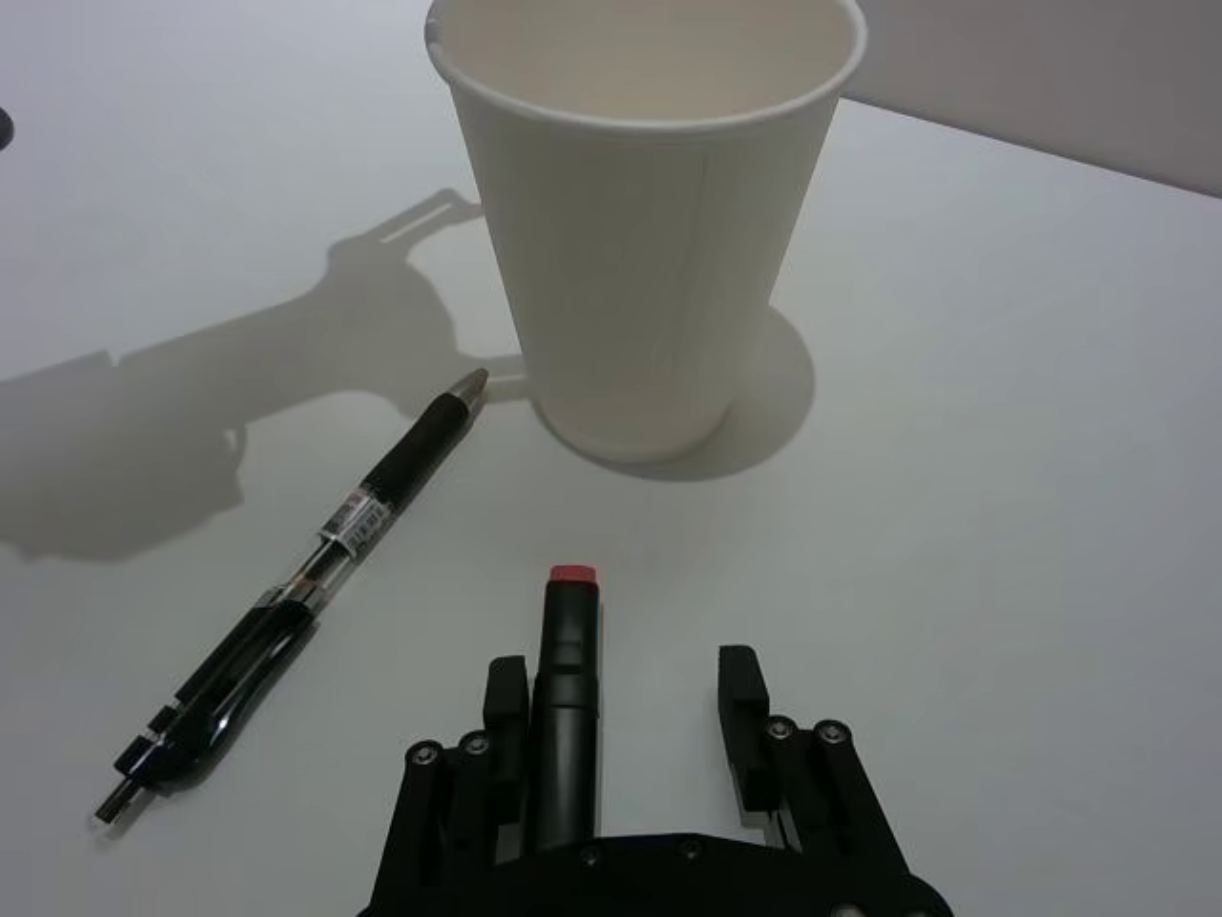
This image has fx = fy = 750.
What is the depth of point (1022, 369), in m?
0.25
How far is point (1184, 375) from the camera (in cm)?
25.3
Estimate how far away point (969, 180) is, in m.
0.32
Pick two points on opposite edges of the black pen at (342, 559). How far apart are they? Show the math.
Physical size ≈ 13.9 cm
Opposite edges: (111, 823), (477, 407)
Size in the image = √((477 − 111)² + (823 − 407)²) = 554 px
